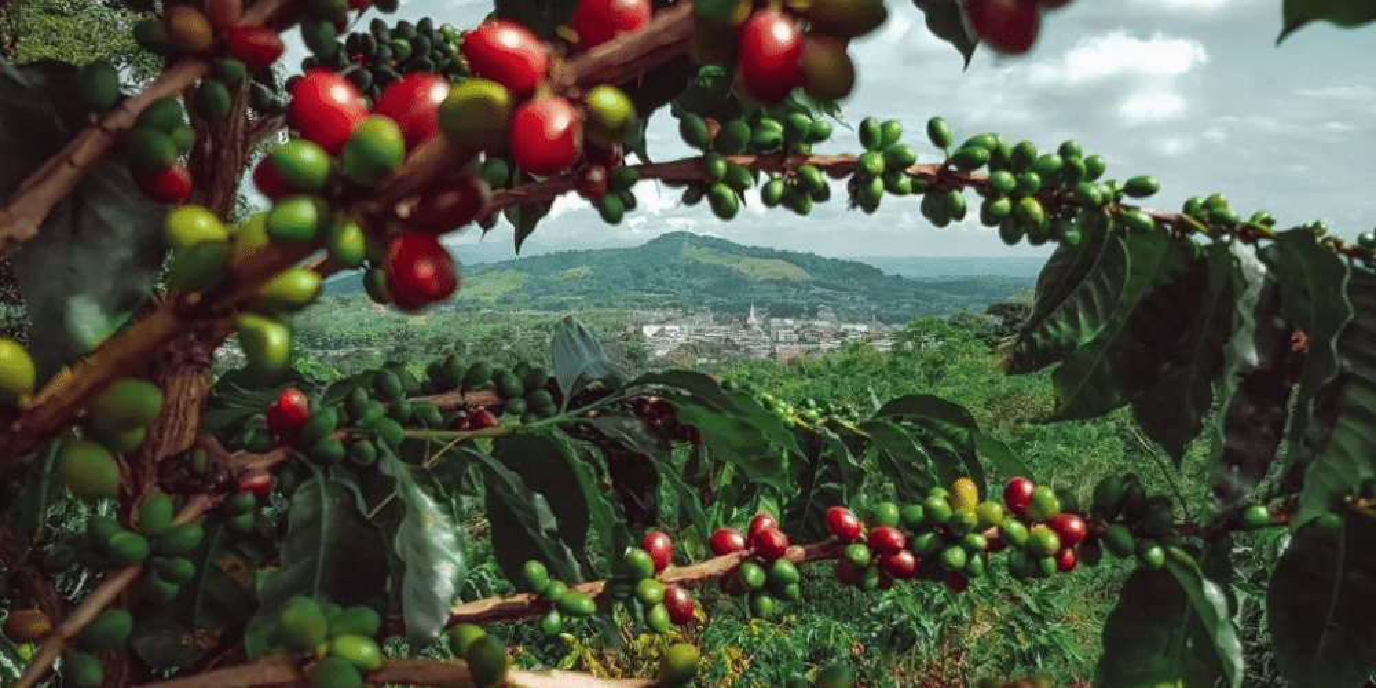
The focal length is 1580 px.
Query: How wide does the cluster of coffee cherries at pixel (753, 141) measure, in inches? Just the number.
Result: 2.3
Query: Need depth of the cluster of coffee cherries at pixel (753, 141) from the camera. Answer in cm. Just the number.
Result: 68.2
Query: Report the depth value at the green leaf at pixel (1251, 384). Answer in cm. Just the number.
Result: 63.0
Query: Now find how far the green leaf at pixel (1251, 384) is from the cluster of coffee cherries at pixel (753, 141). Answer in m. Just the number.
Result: 0.228
